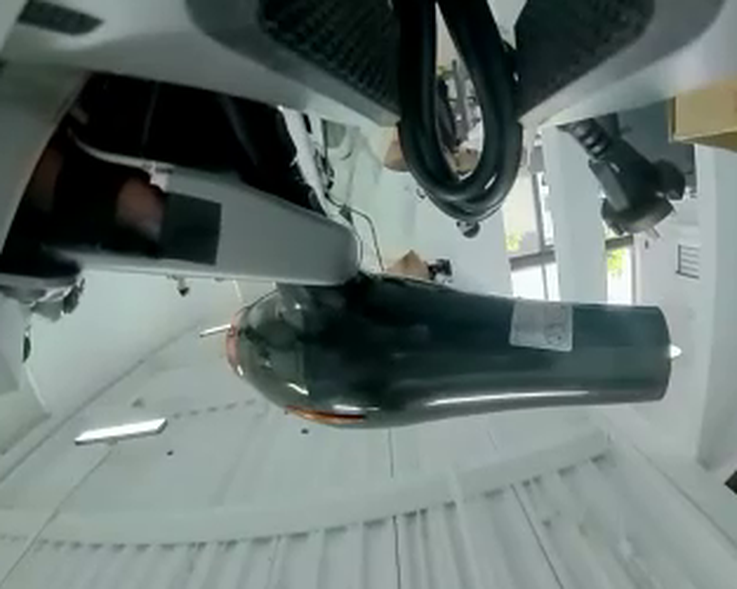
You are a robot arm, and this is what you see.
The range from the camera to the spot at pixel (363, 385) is fifteen centimetres.
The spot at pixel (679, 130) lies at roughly eighty-two centimetres from the camera.
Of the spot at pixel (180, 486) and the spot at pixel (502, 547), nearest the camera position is the spot at pixel (502, 547).
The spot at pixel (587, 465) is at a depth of one hundred seventy-six centimetres.
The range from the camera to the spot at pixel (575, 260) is one hundred eighty-three centimetres.
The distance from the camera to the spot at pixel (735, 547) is seventy-two centimetres.
